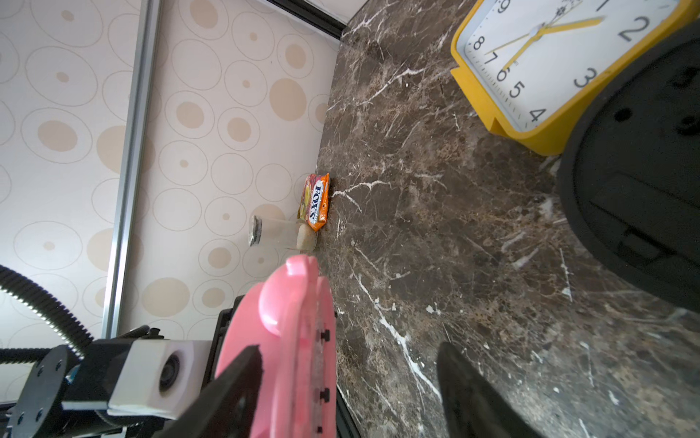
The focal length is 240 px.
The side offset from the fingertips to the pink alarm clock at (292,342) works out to 21 millimetres left.
